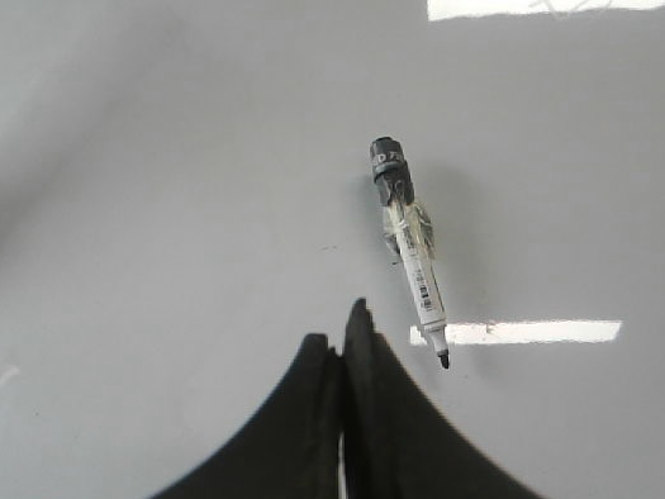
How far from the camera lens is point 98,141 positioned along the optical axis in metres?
0.404

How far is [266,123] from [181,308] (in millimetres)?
128

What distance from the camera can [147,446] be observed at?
0.361 m

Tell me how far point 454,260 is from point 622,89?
153 millimetres

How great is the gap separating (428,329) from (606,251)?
0.118 metres

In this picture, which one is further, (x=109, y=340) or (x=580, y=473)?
(x=109, y=340)

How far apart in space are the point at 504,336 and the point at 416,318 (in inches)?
2.03

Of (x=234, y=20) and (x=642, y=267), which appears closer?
(x=642, y=267)

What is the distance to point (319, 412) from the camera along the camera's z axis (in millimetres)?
84

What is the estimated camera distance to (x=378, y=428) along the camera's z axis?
81mm

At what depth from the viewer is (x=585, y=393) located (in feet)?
1.147

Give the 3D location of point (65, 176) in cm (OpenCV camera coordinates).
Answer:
(-16.9, -4.6, 40.0)

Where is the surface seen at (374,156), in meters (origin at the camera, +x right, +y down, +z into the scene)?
(0.024, -0.054, 0.362)

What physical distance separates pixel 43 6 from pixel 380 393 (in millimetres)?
436

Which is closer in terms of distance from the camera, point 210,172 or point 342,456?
point 342,456

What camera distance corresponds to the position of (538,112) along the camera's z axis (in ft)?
1.276

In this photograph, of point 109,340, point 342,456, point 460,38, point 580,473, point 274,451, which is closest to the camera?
point 274,451

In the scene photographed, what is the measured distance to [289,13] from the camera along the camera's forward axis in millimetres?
416

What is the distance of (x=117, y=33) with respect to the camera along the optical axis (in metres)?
0.421

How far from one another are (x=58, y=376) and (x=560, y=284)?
298 millimetres

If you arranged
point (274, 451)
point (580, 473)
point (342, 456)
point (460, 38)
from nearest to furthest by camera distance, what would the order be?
point (274, 451) < point (342, 456) < point (580, 473) < point (460, 38)

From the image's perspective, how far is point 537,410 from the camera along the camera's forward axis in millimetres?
350

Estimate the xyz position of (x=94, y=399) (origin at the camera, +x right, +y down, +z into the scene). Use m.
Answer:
(-0.138, 0.087, 0.369)
